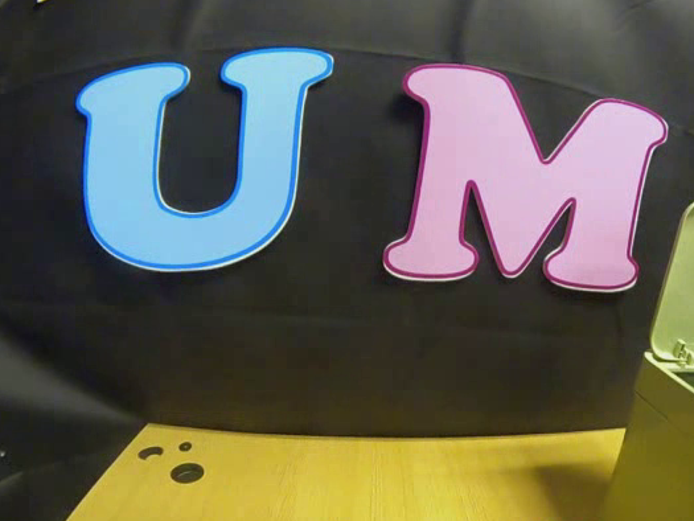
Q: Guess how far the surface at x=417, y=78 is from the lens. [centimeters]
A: 44.9 centimeters
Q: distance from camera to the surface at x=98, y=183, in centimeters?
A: 47.2 centimeters
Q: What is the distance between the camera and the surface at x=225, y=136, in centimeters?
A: 46.5 centimeters
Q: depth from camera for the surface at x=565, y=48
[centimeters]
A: 43.4 centimeters
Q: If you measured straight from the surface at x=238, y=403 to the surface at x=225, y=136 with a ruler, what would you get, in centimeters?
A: 40.7 centimeters
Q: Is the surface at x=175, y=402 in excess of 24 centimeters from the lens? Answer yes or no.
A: yes
